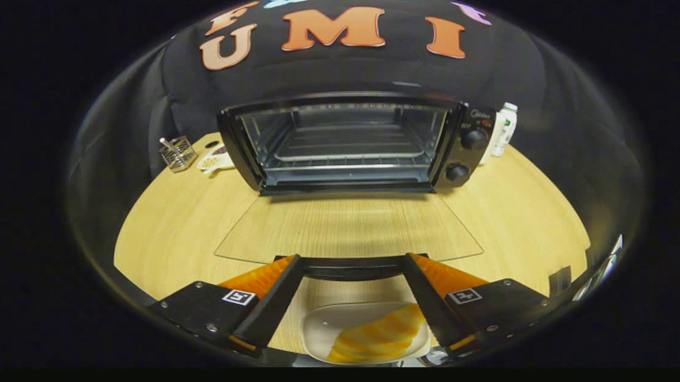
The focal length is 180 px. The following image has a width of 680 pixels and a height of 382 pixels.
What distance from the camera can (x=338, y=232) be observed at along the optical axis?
200mm

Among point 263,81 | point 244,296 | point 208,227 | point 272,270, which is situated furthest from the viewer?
point 263,81

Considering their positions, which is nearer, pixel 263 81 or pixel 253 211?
pixel 253 211

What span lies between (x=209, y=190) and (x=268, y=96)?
0.228 meters

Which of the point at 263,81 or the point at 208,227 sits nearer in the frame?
the point at 208,227

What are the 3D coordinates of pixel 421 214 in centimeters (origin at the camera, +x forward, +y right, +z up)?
(21.8, 11.9, -3.0)

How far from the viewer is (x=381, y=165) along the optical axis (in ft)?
0.770

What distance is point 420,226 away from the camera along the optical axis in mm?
204

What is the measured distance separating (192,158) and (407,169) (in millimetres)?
531

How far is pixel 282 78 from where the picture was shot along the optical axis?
0.529m

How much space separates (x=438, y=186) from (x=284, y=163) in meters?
0.233

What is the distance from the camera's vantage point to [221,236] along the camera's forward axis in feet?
0.603

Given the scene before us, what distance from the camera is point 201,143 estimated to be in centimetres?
43.1

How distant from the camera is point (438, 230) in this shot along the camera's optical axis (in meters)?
0.195

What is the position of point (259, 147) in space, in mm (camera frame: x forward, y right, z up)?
(211, -108, 63)

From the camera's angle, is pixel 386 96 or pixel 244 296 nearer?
pixel 244 296

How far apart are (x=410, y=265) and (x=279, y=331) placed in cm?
13.9

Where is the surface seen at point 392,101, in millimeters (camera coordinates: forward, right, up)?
(151, 59, 97)

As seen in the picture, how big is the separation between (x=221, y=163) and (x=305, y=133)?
19.8 centimetres

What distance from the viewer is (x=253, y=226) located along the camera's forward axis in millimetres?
202

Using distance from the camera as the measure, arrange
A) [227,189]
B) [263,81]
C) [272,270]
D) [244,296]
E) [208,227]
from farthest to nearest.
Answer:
[263,81] > [227,189] > [208,227] > [272,270] > [244,296]

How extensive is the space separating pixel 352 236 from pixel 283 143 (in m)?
0.186

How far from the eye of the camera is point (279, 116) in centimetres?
25.8
